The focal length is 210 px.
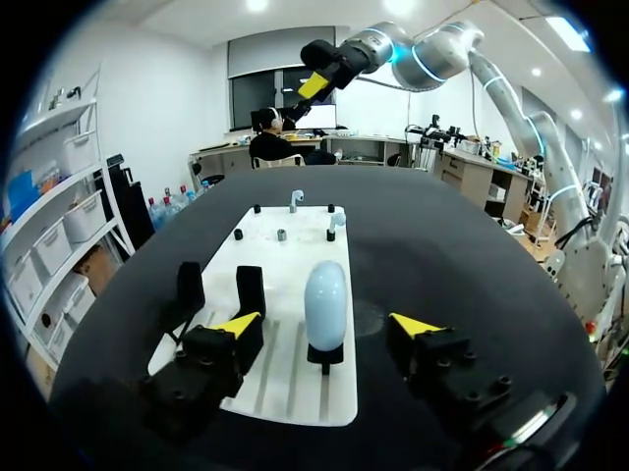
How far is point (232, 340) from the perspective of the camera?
7.0cm

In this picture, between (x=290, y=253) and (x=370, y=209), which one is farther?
(x=370, y=209)

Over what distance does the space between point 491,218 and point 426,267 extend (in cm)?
27.2

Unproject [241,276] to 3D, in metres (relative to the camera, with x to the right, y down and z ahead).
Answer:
(-0.063, 0.028, 0.147)

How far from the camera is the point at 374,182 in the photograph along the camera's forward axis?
49.4 centimetres

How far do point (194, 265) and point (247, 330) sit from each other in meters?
0.10

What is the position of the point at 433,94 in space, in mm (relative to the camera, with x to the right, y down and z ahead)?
(1520, -2006, 2034)

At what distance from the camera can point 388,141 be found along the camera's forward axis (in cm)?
202.9

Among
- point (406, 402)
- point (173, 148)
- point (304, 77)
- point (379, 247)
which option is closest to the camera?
point (406, 402)

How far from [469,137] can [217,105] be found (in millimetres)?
3469

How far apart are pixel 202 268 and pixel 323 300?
0.601 feet

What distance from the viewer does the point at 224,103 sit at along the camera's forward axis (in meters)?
2.38

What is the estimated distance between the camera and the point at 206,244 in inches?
10.20

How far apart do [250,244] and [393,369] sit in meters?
0.21

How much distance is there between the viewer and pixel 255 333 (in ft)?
0.31

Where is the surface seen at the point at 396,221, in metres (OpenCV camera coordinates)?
(0.115, -0.029, 0.312)

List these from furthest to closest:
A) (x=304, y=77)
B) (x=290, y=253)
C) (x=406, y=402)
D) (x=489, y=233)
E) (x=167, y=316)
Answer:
(x=304, y=77) > (x=489, y=233) > (x=290, y=253) > (x=167, y=316) > (x=406, y=402)

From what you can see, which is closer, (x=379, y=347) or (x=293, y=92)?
(x=379, y=347)

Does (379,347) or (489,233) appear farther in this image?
(489,233)

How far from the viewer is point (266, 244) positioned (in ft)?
0.81

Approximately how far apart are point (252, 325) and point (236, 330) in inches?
0.47

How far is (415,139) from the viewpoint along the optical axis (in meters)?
2.01

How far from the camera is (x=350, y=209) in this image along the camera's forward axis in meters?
0.35
